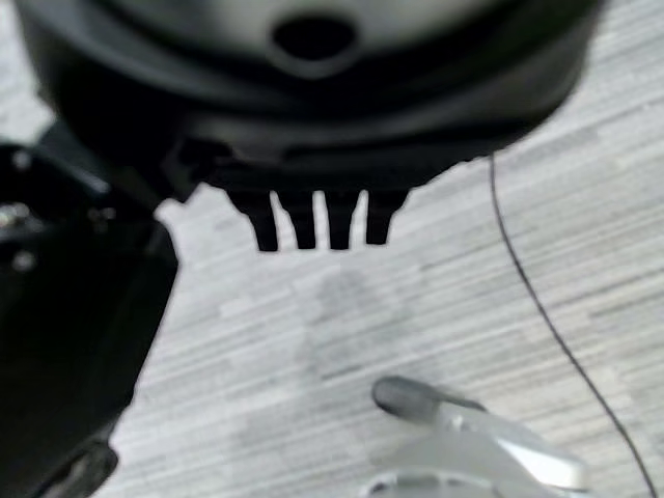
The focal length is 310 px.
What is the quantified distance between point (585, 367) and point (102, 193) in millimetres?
714

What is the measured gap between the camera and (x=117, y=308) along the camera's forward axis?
0.212 feet

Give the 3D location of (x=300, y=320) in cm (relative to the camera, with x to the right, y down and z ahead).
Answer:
(-6.6, 12.8, 66.1)

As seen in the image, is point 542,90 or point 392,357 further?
point 392,357

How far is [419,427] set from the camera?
587mm

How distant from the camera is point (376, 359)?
62.1 centimetres

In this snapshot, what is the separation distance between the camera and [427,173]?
0.260ft

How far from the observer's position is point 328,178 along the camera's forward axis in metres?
0.079

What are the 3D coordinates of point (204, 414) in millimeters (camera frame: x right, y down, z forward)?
(-275, 337, 681)

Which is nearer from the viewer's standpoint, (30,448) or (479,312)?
(30,448)

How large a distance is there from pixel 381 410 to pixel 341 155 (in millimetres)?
627

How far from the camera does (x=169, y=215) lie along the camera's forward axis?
0.807m

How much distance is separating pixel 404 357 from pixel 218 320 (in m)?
0.409

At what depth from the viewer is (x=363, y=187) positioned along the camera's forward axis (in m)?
0.086

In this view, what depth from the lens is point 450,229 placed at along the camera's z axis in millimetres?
621

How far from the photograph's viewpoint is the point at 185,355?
0.714 meters

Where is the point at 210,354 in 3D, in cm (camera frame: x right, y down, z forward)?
(-26.9, 21.0, 69.5)

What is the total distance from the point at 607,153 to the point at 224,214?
0.797 metres

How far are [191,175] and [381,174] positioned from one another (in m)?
0.044

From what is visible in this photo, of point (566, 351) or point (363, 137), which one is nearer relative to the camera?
point (363, 137)

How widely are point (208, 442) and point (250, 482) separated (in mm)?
123
